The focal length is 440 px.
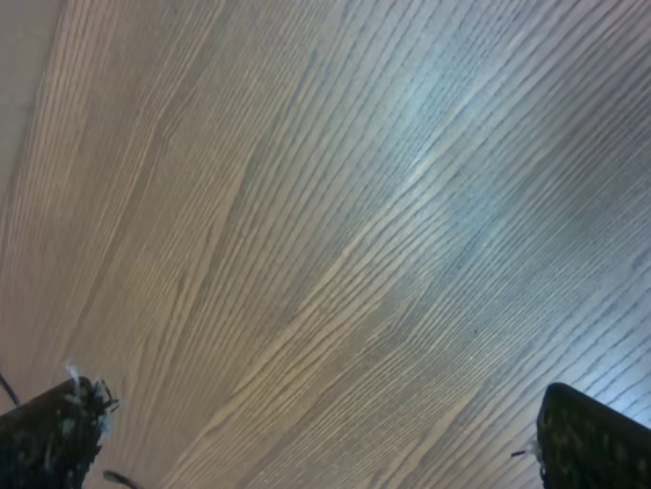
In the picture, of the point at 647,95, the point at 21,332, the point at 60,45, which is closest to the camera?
the point at 647,95

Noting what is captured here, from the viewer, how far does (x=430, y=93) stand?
33.2cm

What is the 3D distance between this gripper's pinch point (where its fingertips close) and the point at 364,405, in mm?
356

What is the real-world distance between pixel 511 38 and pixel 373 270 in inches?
8.10

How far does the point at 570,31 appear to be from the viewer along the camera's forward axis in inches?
11.37

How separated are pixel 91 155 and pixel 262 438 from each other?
36.3 cm

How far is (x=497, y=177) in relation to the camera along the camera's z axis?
32.9cm

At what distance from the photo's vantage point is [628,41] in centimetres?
27.9

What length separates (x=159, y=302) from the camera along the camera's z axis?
0.494 meters

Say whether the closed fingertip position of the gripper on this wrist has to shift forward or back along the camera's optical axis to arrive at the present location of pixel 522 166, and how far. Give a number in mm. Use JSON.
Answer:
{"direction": "forward", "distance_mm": 226}

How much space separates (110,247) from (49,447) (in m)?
0.469

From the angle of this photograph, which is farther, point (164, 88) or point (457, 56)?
point (164, 88)

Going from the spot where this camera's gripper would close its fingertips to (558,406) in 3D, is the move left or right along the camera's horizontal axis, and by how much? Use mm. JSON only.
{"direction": "right", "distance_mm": 47}

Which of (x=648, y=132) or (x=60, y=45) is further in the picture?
(x=60, y=45)

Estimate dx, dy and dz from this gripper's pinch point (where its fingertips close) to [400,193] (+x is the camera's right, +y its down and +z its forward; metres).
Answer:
(0.061, -0.076, 0.265)

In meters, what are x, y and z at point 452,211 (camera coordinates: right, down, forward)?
(0.101, -0.026, 0.349)

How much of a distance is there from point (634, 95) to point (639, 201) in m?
0.071

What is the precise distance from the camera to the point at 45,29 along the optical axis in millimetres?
447

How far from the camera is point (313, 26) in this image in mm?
351

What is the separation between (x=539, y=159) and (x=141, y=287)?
421 mm

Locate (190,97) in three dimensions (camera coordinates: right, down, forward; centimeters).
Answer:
(-12.6, -13.8, 41.1)

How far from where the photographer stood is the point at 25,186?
1.741ft

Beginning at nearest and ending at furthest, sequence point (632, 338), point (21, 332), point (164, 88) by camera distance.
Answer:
point (632, 338), point (164, 88), point (21, 332)

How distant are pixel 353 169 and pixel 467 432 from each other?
0.256 meters

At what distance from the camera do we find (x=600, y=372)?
33.8 cm

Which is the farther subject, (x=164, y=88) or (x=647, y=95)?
(x=164, y=88)

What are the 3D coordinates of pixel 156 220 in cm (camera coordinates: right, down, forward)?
(-17.9, -2.5, 46.6)
